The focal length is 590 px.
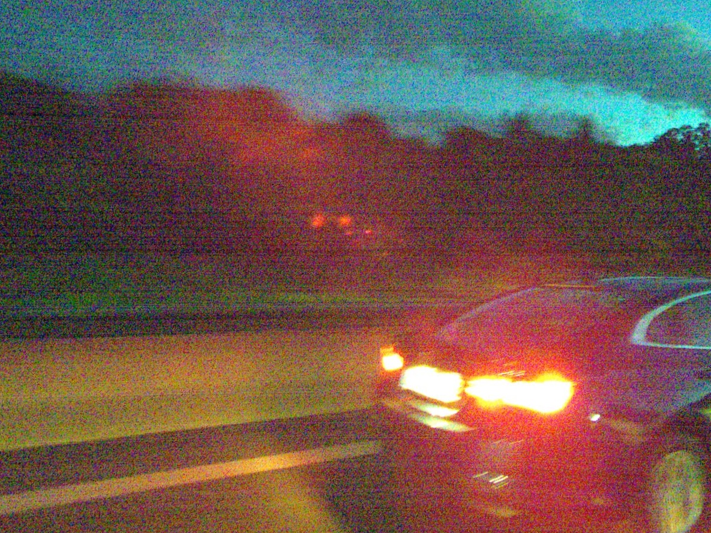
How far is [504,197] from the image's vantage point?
4756cm

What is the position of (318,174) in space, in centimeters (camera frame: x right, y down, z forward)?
(-246, -604, 4100)

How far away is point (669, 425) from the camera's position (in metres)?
2.94

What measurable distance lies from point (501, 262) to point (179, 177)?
19697 mm

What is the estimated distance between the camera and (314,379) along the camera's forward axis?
89.1 inches

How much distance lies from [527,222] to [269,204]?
61.1 ft

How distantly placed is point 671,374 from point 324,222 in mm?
28952

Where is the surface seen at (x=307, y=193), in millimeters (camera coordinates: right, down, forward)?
(-2970, -4454, 37934)

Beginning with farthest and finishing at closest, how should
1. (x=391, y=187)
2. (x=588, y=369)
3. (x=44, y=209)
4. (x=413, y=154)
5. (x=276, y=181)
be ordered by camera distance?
(x=413, y=154), (x=391, y=187), (x=276, y=181), (x=44, y=209), (x=588, y=369)

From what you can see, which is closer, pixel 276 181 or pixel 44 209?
pixel 44 209

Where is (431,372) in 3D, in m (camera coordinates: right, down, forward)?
(0.35, 0.47, 2.69)

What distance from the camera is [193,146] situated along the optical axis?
35.1 meters

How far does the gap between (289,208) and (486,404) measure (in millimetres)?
29385

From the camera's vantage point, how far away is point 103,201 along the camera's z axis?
1200 inches

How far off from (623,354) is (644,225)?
54790 mm

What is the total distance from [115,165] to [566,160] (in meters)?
41.3

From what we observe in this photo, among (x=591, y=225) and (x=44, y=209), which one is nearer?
(x=44, y=209)

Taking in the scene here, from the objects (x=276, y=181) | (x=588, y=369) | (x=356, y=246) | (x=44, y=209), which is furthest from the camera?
(x=276, y=181)

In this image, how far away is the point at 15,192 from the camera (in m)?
25.6

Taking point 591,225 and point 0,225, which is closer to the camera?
point 0,225

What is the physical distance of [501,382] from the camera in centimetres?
253

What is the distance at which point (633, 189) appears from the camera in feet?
196

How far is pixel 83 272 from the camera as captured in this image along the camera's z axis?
86.0ft
